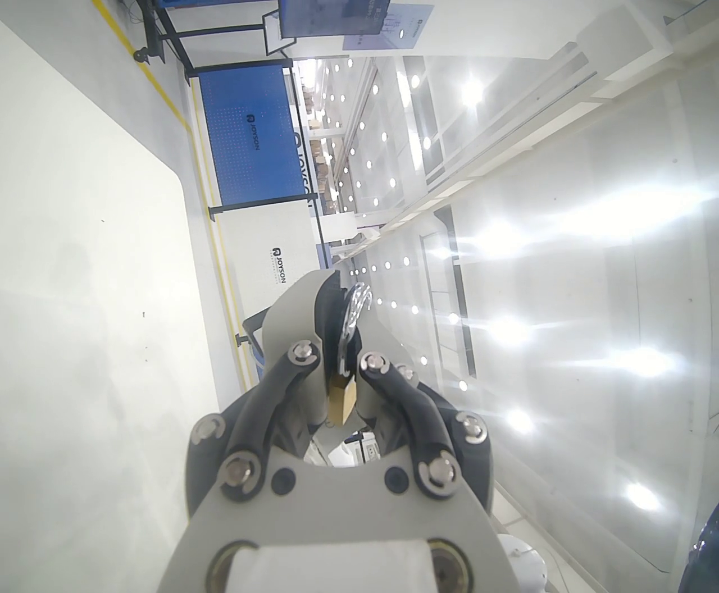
Between the spot at pixel x=277, y=132 and the silver shackle near x=356, y=306, the one that lies farther from the camera is the spot at pixel x=277, y=132.
From where the picture was taken, the spot at pixel x=403, y=247 is about 5.85 m away.
The distance of the spot at pixel x=456, y=314 from the silver shackle near x=356, y=306 is about 5.32 m.
The camera is separated from the spot at pixel x=459, y=290 by 4.87 m.
